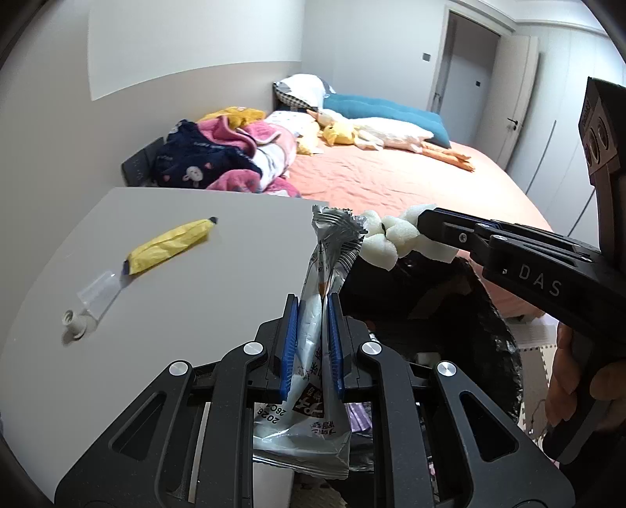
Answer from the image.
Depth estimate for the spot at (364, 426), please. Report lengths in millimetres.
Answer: Roughly 377 millimetres.
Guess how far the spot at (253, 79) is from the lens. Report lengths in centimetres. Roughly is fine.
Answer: Roughly 108 centimetres.
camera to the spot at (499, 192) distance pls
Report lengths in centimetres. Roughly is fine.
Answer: Roughly 118 centimetres.
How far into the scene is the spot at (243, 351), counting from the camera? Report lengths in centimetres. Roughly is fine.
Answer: Roughly 8 centimetres.
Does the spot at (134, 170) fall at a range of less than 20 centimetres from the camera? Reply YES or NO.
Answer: NO.
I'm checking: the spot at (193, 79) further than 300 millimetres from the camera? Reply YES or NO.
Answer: YES.
